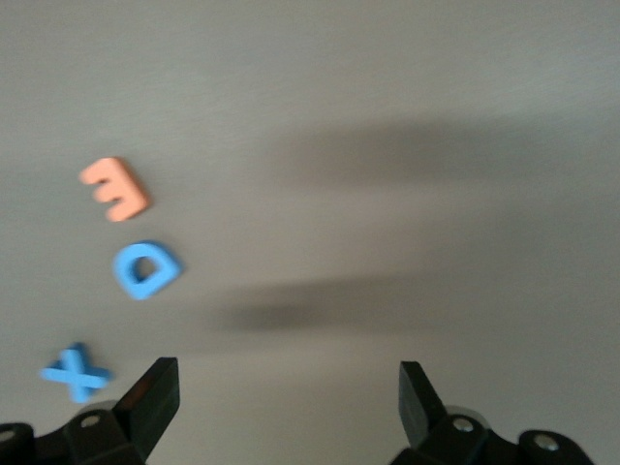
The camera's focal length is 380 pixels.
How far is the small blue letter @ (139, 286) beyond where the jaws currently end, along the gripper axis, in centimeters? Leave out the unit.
5
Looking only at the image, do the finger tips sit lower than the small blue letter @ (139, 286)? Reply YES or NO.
YES.
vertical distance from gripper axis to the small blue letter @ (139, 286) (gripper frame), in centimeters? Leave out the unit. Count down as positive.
-3
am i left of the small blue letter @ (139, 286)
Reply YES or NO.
NO.
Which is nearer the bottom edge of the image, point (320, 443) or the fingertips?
Point (320, 443).
